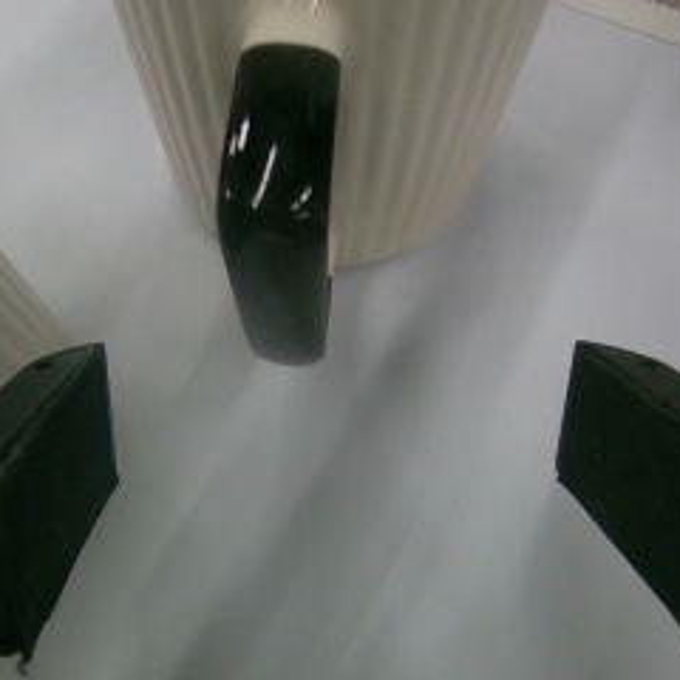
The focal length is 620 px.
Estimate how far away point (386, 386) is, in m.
0.147
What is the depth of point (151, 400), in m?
0.149
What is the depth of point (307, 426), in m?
0.144
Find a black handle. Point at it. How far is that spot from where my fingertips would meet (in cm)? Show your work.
Where the fingertips would meet: at (330, 381), depth ≈ 11.4 cm
Black handle: at (276, 168), depth ≈ 7.9 cm
Forward = object depth - fingertip depth = 7.9 - 11.4 = -3.5 cm
Right of the fingertips ≈ -1.0 cm
Down from the fingertips ≈ -2.9 cm
Straight-line distance = √(forward² + right² + down²) = √((-3.5)² + (-1.0)² + (-2.9)²) = 4.7 cm
